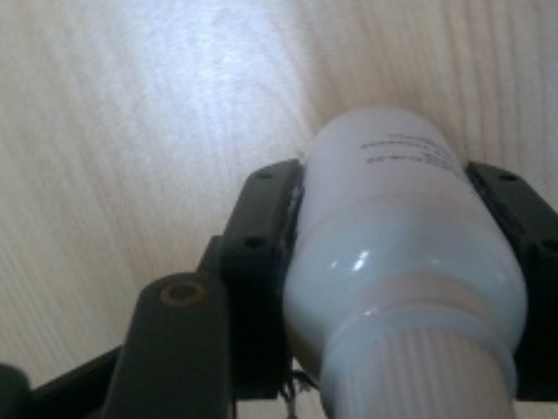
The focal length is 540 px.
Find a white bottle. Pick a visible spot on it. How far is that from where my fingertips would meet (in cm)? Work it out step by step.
Where the fingertips would meet: at (369, 214), depth ~ 11.2 cm
White bottle: at (405, 283), depth ~ 6.5 cm
Ahead = object depth - fingertip depth = 6.5 - 11.2 = -4.7 cm
Right of the fingertips ~ 0.1 cm
Down from the fingertips ~ 0.6 cm
Straight-line distance = sqrt(ahead**2 + right**2 + down**2) = sqrt((-4.7)**2 + 0.1**2 + 0.6**2) = 4.7 cm
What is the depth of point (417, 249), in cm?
6.7
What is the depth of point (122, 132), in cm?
12.9
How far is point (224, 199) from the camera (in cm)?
13.4
